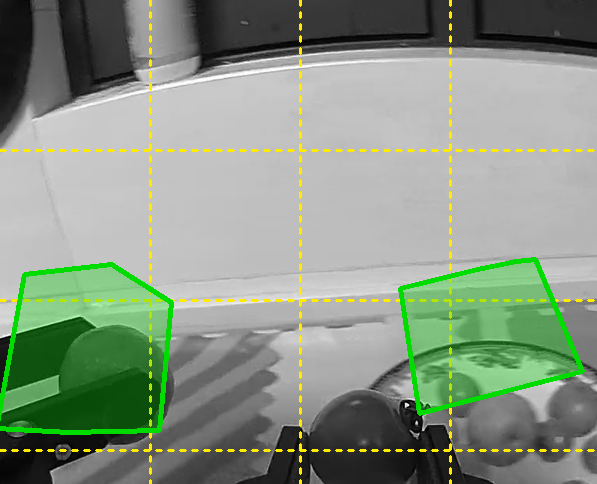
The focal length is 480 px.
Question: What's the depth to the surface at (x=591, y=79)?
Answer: 0.341 m

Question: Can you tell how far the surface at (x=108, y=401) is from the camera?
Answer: 0.120 m

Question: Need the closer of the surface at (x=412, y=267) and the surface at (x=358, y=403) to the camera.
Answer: The surface at (x=358, y=403)

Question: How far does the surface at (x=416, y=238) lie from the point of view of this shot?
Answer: 0.420 m

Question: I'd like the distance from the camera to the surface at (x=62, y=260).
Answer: 0.460 m

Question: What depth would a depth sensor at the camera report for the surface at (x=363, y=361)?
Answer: 0.402 m

